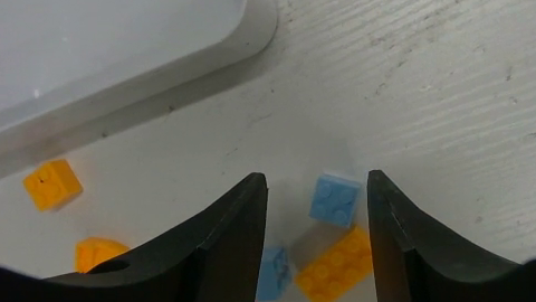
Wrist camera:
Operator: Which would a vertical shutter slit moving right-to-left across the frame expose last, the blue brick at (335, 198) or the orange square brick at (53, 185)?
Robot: the orange square brick
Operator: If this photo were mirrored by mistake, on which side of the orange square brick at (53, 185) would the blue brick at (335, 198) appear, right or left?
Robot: left
